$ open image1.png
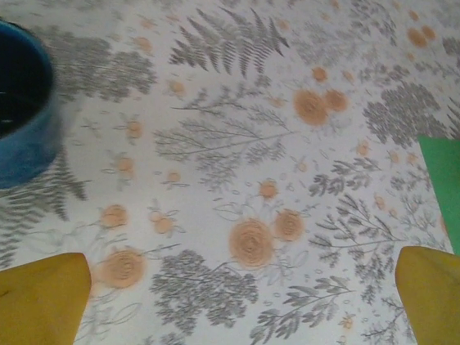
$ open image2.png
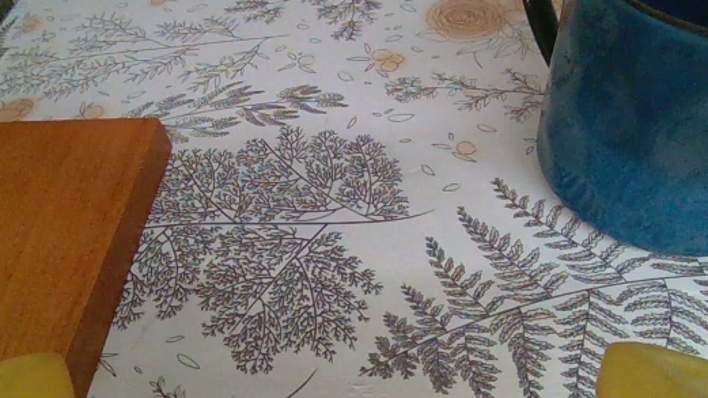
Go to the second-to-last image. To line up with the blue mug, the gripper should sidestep left.
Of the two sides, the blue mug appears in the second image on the right.
